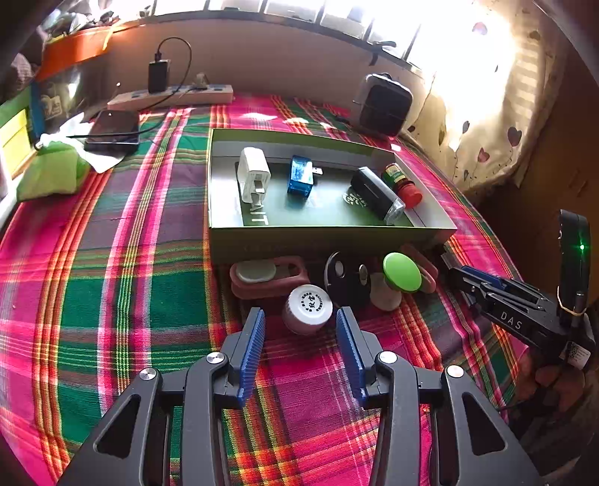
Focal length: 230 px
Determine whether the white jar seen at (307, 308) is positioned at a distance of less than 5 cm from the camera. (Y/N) N
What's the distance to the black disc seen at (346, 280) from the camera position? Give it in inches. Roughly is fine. 6 in
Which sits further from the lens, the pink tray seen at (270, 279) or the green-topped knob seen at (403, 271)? the green-topped knob
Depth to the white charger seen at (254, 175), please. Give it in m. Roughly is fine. 0.17 m
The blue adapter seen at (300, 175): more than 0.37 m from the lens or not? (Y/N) N
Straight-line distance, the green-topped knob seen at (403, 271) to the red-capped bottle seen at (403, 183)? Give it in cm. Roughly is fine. 15 cm
